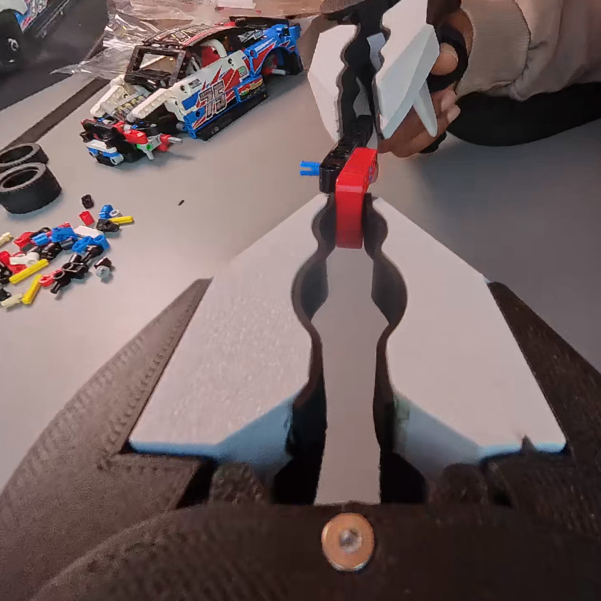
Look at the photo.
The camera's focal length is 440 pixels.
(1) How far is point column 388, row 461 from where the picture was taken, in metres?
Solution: Around 0.187 metres
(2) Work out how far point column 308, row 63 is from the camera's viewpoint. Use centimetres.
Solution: Around 21.6 centimetres
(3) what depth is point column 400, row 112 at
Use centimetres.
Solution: Around 17.5 centimetres
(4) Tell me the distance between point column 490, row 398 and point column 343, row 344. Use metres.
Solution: Around 0.158 metres
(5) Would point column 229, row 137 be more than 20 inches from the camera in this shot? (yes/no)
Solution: No
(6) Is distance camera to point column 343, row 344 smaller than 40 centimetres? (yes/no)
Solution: Yes
